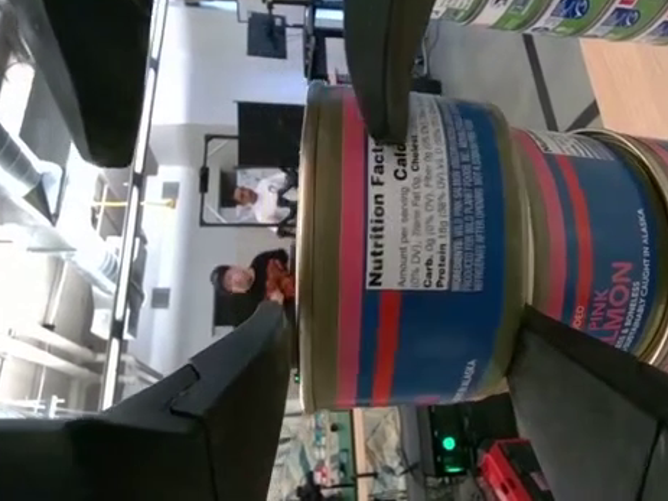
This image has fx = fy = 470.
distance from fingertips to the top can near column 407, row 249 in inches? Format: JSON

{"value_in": 1.0}

